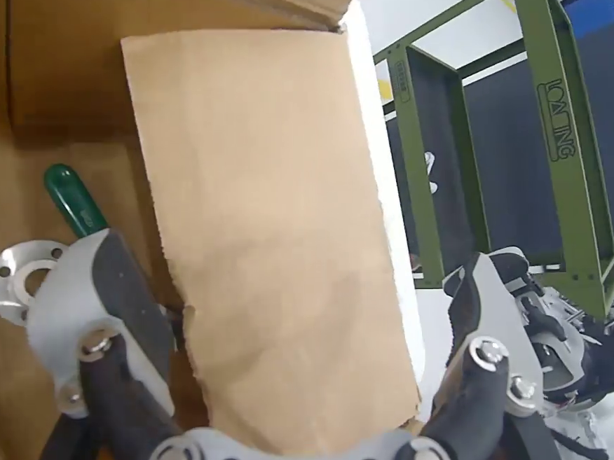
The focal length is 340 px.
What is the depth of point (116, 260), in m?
0.098
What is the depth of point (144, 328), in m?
0.094
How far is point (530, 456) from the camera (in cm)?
7.1
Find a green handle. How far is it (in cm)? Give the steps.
Location: (73, 208)
Edges: (58, 209), (88, 190)
Size in the image = √((88 − 58)² + (209 − 190)²) = 36 px
Actual size ≈ 2.2 cm
Distance from the camera = focal length × actual size / size in the image = 340 × 2.2 / 36 = 20.8 cm
